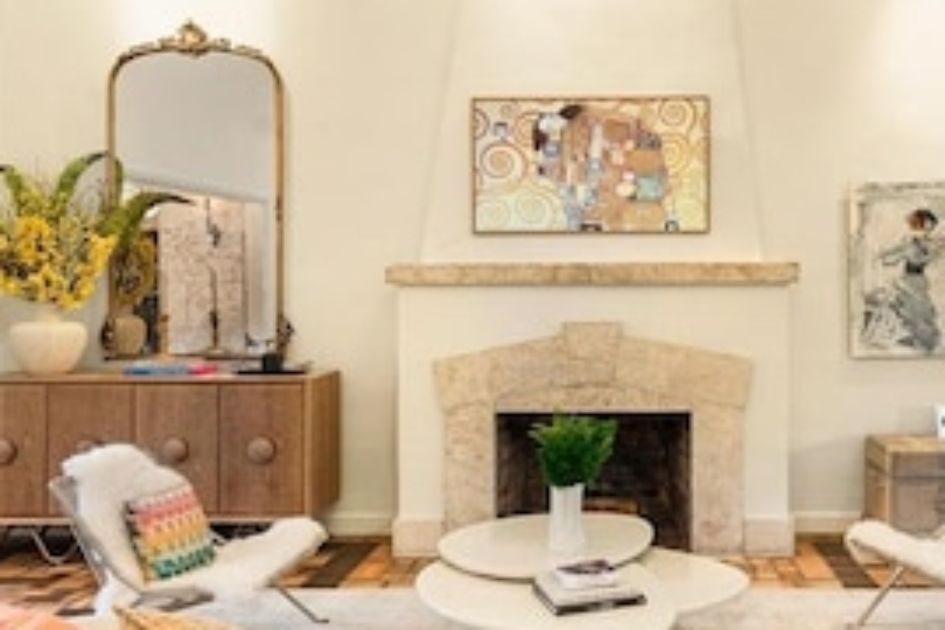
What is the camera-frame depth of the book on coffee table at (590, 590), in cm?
290.8
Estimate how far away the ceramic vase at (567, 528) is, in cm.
339.1
